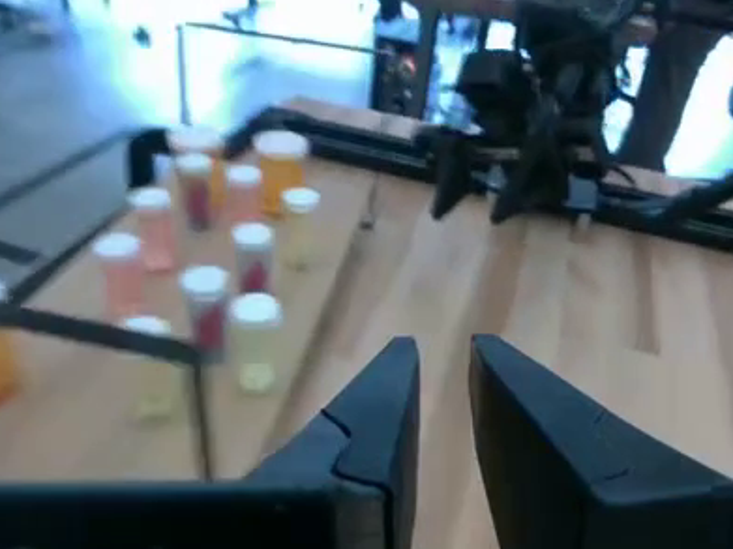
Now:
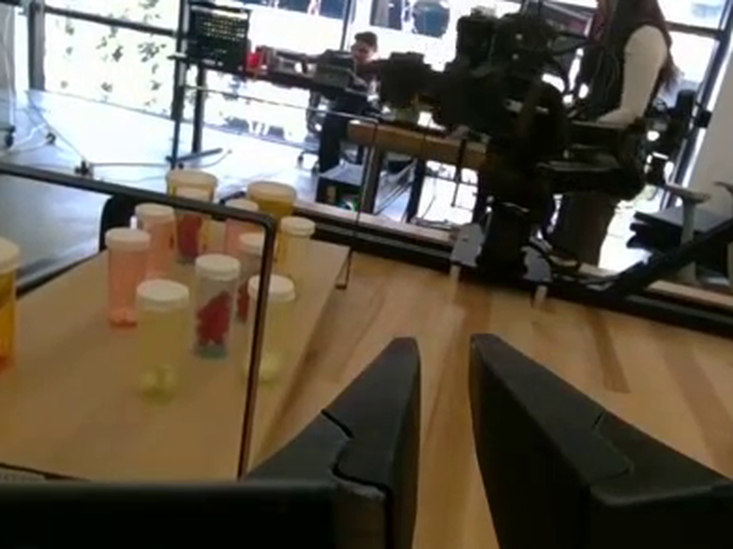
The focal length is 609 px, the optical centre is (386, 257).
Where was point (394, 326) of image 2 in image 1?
[418, 276]
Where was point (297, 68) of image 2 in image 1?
out of view
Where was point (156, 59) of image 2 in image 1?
out of view
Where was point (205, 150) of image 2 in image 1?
[261, 2]
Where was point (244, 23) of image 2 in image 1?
out of view
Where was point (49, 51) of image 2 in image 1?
out of view
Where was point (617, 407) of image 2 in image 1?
[643, 374]
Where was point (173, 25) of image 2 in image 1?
out of view
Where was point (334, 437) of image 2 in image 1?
on the gripper
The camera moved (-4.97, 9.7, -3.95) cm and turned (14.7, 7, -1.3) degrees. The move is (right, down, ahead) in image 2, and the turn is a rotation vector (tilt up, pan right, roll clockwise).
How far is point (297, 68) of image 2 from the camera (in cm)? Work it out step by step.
Match in image 1: out of view, so can't triangulate
Depth by eye ~ 387.7 cm
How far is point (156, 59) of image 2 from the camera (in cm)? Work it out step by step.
Match in image 1: out of view, so can't triangulate
Depth by eye ~ 415.7 cm
